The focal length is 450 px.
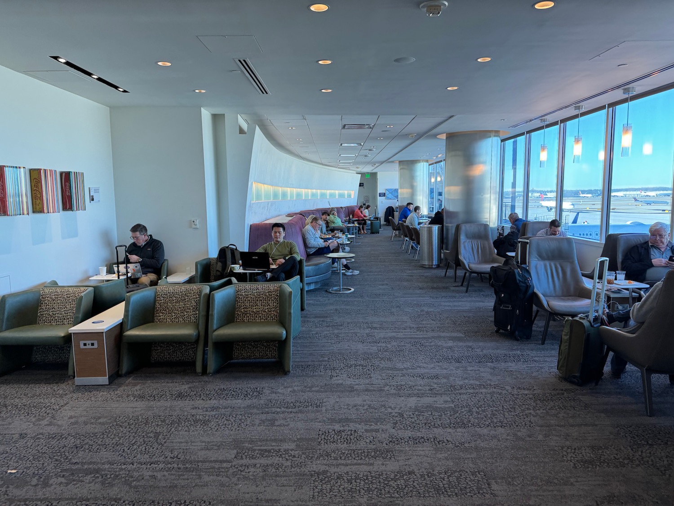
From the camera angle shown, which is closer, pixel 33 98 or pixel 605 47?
pixel 605 47

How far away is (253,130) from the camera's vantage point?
25.6ft

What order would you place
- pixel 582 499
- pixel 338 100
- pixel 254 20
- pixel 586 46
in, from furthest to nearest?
pixel 338 100
pixel 586 46
pixel 254 20
pixel 582 499

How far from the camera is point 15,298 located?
4398 mm

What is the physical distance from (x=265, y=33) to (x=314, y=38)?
0.44m

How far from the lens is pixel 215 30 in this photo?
147 inches

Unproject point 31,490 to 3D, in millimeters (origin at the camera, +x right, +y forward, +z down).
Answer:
(-1777, 2609, 1379)

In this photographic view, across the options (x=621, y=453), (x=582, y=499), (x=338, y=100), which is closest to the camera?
(x=582, y=499)

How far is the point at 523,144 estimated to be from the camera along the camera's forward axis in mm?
11586

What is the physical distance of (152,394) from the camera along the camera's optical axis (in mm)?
3887

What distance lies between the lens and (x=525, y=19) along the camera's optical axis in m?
3.57

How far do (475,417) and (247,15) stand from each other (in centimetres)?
353

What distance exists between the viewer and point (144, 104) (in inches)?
260

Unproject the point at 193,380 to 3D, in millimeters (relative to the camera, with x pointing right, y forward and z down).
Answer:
(-1340, 4184, 1187)

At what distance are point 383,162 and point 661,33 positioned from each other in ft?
59.1

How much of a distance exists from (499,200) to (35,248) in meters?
11.7

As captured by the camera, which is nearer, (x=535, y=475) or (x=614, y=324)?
(x=535, y=475)

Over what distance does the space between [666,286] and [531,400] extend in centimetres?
133

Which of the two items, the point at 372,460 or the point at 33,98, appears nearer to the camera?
the point at 372,460

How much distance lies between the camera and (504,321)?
17.5ft

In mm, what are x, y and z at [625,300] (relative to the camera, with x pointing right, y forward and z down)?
(3973, 6168, 655)

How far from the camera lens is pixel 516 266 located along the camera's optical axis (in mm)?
5574

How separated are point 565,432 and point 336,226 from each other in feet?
44.8
